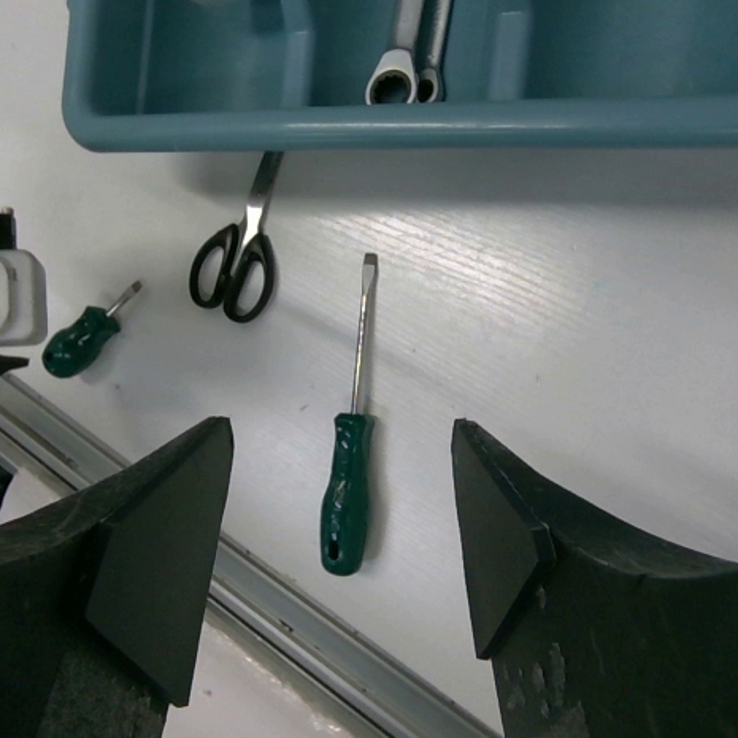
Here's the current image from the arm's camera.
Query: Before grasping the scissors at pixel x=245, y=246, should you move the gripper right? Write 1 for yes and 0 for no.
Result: 0
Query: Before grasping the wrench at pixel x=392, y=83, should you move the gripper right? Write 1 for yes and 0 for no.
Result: 1
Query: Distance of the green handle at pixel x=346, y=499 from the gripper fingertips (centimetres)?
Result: 23.2
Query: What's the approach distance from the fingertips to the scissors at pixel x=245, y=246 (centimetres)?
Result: 24.2
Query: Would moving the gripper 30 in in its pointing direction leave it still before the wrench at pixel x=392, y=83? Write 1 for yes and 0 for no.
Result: 0
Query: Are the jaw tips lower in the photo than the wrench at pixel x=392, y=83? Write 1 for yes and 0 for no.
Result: 1
